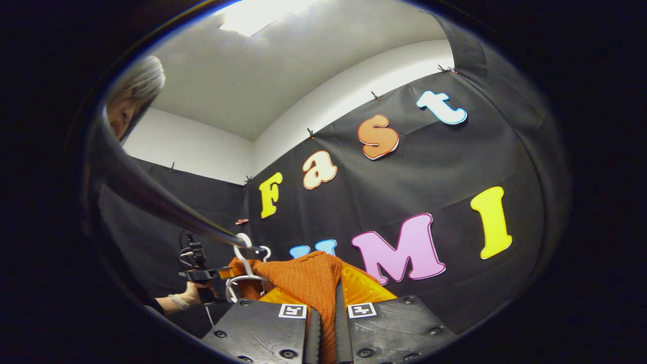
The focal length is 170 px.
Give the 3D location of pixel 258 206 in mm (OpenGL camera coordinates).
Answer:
(-499, -174, -1134)

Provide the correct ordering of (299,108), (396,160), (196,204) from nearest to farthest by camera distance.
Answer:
1. (396,160)
2. (196,204)
3. (299,108)

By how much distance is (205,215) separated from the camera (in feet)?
3.14

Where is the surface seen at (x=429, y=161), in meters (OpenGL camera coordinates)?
(0.420, 0.114, -0.541)

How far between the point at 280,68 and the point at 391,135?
5.483 feet

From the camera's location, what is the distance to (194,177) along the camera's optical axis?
1.01 metres

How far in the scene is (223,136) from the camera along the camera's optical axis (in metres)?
1.98

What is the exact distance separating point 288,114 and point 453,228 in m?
2.19

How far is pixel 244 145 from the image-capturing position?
218.4 centimetres

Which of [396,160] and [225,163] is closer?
[396,160]

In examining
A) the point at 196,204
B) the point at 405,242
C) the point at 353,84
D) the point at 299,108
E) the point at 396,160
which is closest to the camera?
the point at 405,242

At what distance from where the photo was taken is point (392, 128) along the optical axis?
2.228ft

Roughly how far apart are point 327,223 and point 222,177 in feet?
5.24

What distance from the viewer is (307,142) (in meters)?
1.03

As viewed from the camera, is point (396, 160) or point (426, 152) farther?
point (396, 160)

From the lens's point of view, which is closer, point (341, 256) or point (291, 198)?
point (341, 256)

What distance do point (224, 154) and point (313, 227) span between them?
1837 millimetres

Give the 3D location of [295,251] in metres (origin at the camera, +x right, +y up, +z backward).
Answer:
(-0.165, -0.415, -0.825)

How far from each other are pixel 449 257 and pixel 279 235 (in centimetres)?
91.0

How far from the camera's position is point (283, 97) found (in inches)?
70.65

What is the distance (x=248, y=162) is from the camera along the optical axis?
2075 millimetres

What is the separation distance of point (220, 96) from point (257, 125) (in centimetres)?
81.4

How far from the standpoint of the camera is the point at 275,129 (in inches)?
79.24
